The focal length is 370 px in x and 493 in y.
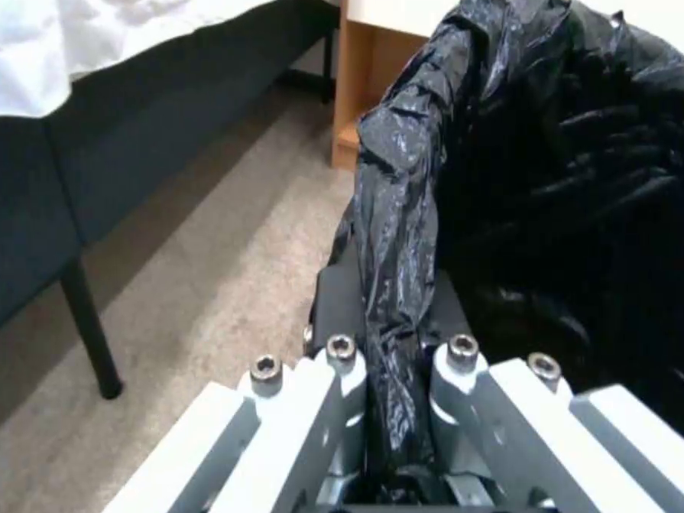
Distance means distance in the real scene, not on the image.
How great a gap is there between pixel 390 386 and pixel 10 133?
0.375 meters

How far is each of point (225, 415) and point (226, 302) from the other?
1.959 ft

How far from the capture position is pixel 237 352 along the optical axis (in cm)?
58.3

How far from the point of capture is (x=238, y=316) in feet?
2.060

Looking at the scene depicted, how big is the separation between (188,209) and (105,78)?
0.438 metres

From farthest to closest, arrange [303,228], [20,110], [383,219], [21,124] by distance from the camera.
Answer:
[303,228], [21,124], [20,110], [383,219]

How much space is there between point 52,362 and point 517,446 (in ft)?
2.184

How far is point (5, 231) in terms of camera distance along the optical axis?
321 millimetres

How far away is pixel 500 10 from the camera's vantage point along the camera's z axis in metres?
0.150

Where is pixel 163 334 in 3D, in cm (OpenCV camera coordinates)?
(-28.6, 9.3, 59.3)

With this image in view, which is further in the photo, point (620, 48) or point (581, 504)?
point (620, 48)

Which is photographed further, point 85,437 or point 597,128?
point 85,437

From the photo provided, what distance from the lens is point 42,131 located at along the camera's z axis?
332mm

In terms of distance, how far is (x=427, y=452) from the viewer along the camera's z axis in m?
0.087

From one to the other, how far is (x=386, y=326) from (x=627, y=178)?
0.156m

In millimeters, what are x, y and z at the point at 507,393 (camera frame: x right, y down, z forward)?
(33, 20, 73)

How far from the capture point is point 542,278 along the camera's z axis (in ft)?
0.686

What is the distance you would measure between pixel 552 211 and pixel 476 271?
4.4cm

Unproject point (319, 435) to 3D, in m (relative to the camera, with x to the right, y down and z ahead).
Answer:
(-0.004, 0.027, 0.076)

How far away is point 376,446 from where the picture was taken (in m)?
0.089

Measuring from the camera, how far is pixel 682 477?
0.061 metres

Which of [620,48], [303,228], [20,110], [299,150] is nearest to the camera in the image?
[620,48]
